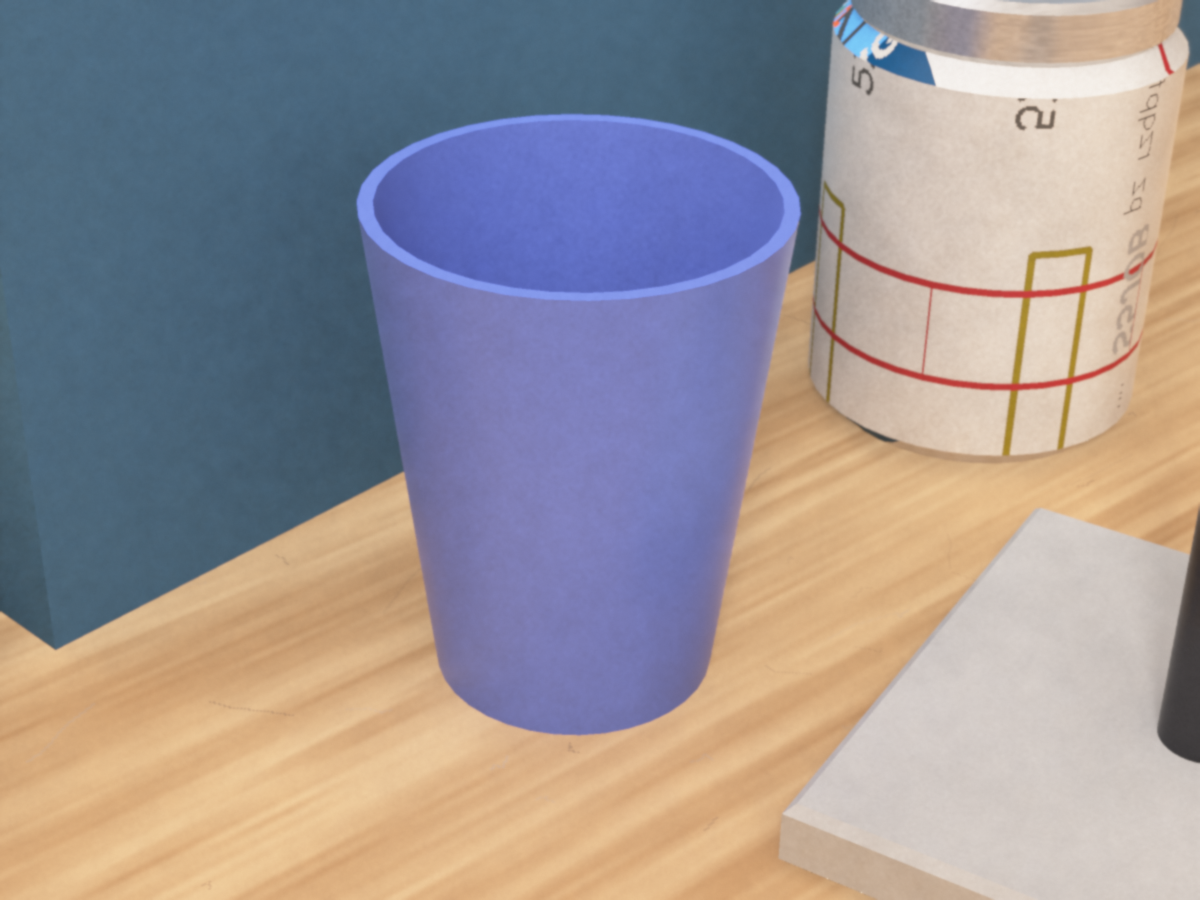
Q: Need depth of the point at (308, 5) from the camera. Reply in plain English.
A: Along the camera's viewing axis, the point at (308, 5) is 44.7 cm out.
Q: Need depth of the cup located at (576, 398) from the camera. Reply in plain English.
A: Along the camera's viewing axis, the cup located at (576, 398) is 38.6 cm out.
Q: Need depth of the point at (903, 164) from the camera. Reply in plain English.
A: Along the camera's viewing axis, the point at (903, 164) is 49.6 cm out.
